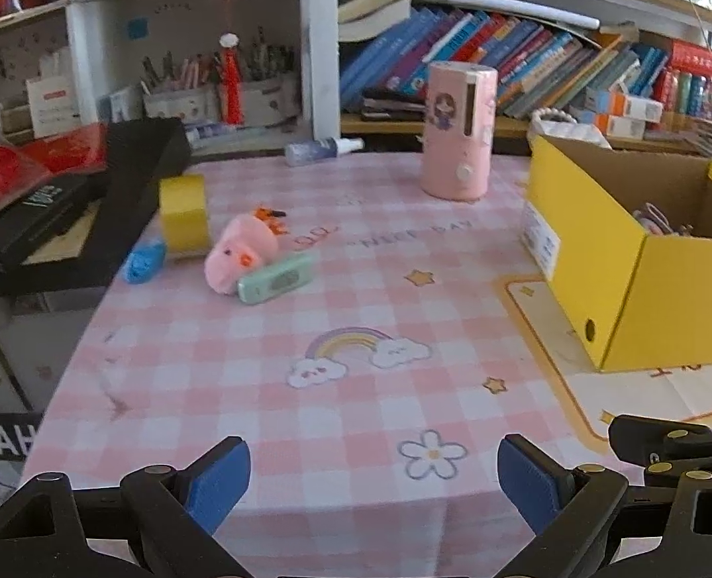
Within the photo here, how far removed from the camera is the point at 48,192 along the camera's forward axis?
513 millimetres

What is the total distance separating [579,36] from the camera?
732 millimetres

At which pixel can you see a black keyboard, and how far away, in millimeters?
[83, 192], 536 millimeters

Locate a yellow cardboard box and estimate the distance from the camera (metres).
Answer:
(699, 292), 0.294 metres

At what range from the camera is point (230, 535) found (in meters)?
0.257

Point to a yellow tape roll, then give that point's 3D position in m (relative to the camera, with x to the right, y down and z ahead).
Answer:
(183,212), at (-0.157, -0.071, 0.429)

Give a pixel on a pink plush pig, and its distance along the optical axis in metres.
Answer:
[240,252], 0.410 metres

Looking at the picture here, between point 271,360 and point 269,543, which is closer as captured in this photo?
point 269,543

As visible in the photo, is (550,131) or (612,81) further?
(612,81)

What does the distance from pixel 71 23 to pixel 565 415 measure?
2.882 feet

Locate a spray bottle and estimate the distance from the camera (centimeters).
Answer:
(322,151), 70.0 centimeters

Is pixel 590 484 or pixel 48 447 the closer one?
pixel 590 484

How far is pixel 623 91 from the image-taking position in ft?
2.583

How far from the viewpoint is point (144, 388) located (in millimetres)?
327

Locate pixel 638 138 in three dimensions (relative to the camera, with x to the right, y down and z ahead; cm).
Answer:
(52.1, -29.1, 78.8)

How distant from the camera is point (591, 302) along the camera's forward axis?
0.350 m

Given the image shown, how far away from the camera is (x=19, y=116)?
31.17 inches

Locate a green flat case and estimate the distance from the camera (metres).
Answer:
(276, 279), 0.414 metres

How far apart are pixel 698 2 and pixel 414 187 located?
0.650m

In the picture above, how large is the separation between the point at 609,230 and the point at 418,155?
45.7 centimetres

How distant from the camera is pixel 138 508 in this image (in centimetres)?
7.8

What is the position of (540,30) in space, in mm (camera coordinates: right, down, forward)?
(312, -454, 731)
